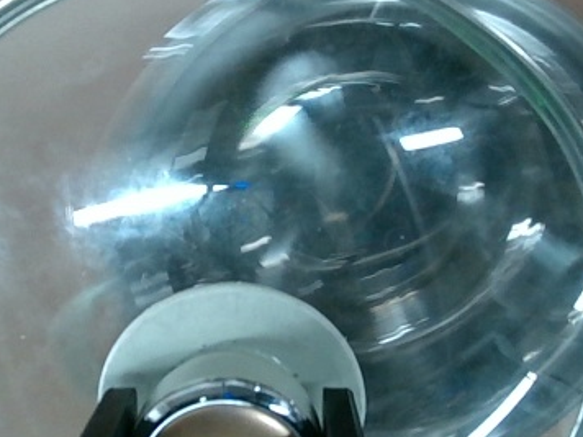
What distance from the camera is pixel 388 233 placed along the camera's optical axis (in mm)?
228

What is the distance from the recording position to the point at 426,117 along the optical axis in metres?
0.217

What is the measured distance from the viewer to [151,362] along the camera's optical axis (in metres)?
0.165

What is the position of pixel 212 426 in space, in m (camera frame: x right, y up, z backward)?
(-0.018, -0.046, -0.143)

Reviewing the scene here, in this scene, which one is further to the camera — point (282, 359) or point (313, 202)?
point (313, 202)

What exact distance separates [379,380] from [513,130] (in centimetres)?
9.6

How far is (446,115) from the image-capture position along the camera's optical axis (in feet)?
0.703

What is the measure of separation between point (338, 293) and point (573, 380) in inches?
3.19

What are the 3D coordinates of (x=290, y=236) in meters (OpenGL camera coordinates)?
(0.000, -0.006, -0.224)

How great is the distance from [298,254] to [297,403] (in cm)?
8.3

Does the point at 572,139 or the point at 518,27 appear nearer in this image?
the point at 572,139

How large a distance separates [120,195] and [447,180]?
114mm

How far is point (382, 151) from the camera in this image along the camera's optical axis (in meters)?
0.222

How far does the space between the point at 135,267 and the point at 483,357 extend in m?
0.125

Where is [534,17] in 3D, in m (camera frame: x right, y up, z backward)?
(0.085, 0.071, -0.221)

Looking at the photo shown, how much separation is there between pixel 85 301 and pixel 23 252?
0.028 metres

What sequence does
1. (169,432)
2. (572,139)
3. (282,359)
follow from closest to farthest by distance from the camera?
(169,432) < (282,359) < (572,139)

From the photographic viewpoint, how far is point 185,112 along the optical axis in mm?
211

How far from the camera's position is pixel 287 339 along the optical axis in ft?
0.551

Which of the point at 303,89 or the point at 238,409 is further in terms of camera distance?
the point at 303,89

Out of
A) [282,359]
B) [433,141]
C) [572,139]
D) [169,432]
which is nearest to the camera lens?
[169,432]

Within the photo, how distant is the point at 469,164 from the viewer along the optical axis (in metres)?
0.219

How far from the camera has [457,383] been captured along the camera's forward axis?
0.223 meters
